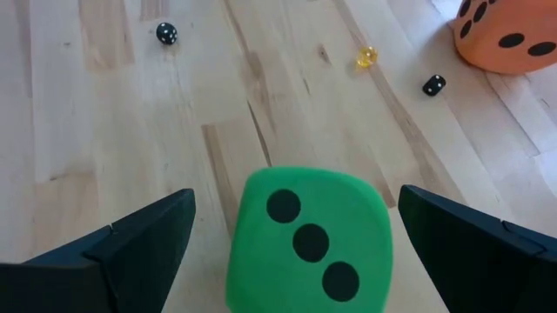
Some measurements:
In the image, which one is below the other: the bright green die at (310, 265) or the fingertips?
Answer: The bright green die at (310, 265)
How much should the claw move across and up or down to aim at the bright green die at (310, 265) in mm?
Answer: Right 5 millimetres, then down 38 millimetres
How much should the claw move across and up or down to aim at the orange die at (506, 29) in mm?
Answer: Right 178 millimetres, then up 71 millimetres
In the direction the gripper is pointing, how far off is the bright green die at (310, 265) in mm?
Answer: Approximately 9 millimetres
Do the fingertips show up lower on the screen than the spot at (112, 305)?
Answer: No
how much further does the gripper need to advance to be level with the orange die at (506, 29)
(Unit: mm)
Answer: Approximately 157 millimetres
